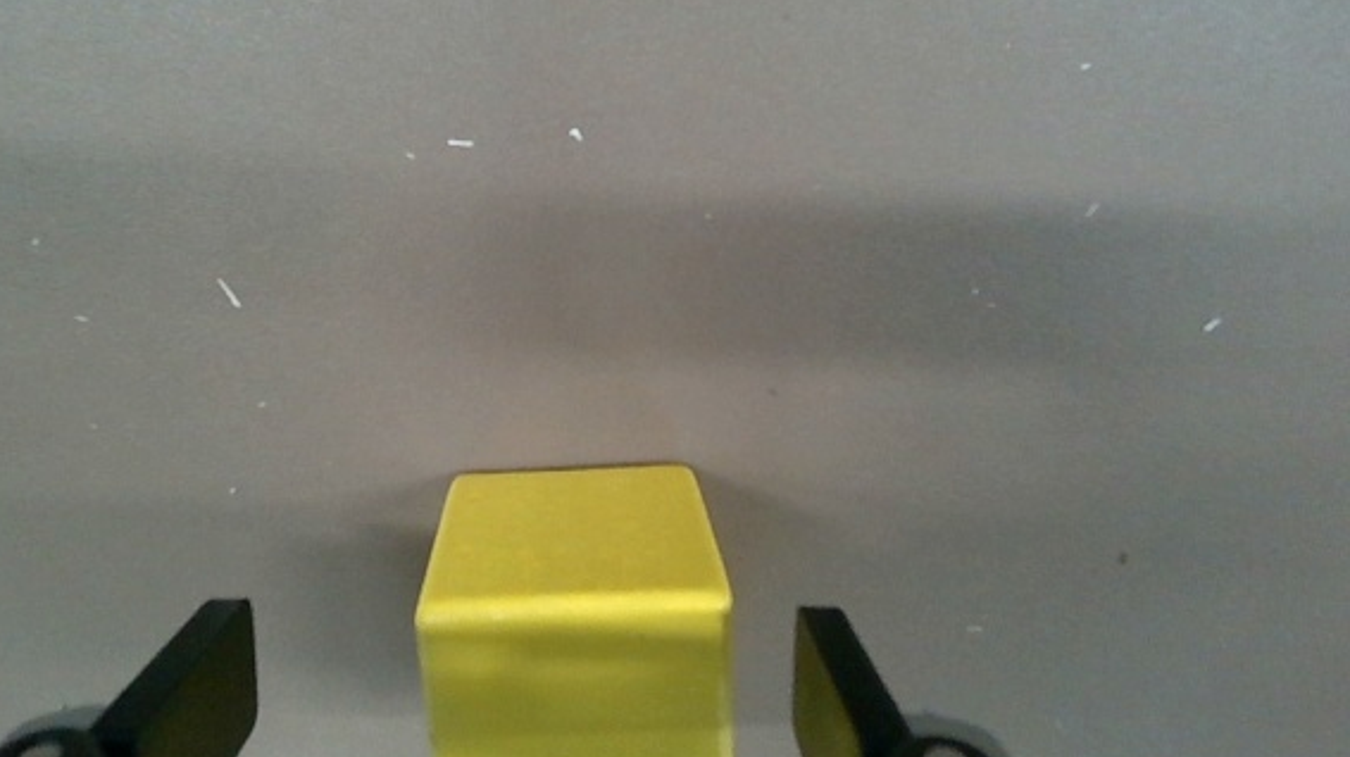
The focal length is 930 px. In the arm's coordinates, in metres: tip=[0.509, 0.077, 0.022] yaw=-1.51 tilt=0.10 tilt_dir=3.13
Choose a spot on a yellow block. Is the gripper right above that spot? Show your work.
Yellow block: at (575, 601)
Going straight down, the gripper lands at: (533, 629)
Gap right in the image ≈ 0.008 m
Gap up in the image ≈ 0.016 m
Image right, in the arm's axes = (cos(yaw), sin(yaw)) = (cos(-1.51), sin(-1.51)) = (0.061, -0.998)
Image up, in the arm's axes = (-sin(yaw), cos(yaw)) = (0.998, 0.061)
Move = gap right × image right + gap up × image up = 0.008 × (0.061, -0.998) + 0.016 × (0.998, 0.061) = (0.016, -0.007) m
Target = tip + move = (0.509, 0.077) + (0.016, -0.007) = (0.525, 0.070) m
Length of the move = √(0.016² + (-0.007)²) = 0.017 m
Lined up (within 0.02 m)? 0.017 < 0.02, so yes
